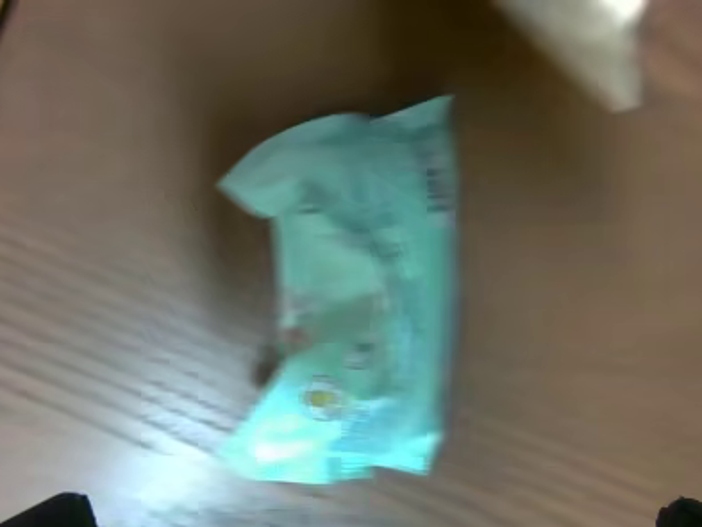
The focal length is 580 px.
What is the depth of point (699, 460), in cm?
24.7
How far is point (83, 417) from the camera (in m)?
0.204
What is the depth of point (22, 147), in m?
0.189
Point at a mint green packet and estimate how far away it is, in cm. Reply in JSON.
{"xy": [347, 179], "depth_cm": 16.4}
